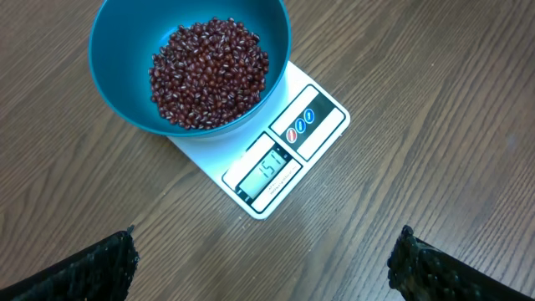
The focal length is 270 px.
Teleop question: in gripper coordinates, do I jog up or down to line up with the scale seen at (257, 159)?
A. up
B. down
B
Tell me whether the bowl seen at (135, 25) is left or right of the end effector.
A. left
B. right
A
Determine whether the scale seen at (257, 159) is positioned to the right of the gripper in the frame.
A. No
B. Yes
A
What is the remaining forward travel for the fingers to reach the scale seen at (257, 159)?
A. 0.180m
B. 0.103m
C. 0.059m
A
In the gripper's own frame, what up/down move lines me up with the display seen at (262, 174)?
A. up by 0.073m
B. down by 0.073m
B
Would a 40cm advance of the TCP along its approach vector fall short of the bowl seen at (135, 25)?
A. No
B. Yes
A
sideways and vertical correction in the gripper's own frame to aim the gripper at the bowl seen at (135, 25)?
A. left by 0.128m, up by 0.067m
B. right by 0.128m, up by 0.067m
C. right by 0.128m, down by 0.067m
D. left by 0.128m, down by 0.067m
A
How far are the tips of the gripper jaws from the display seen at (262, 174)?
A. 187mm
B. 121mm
A
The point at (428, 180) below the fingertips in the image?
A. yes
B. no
B
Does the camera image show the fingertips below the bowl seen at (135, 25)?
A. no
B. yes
B
